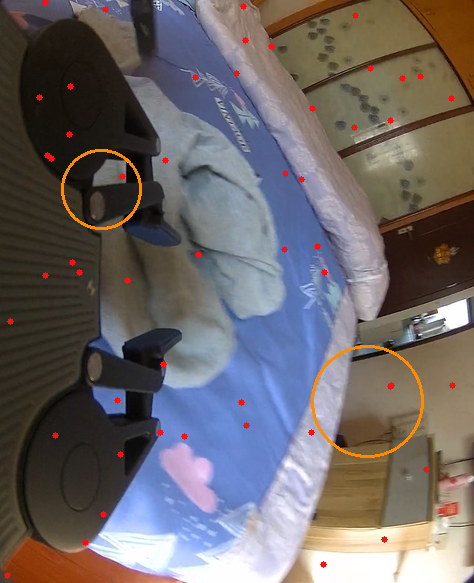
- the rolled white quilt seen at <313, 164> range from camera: 77 cm
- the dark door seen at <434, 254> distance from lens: 198 cm
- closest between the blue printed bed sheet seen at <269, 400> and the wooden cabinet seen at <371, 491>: the blue printed bed sheet
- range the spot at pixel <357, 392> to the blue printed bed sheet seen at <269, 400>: 158 cm
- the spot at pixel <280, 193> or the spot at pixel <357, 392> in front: the spot at pixel <280, 193>
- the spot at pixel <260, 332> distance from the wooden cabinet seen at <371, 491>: 79 cm
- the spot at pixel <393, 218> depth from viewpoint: 185 cm
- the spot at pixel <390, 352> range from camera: 180 cm
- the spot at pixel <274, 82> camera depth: 85 cm
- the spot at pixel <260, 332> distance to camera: 35 cm
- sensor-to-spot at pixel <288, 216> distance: 62 cm
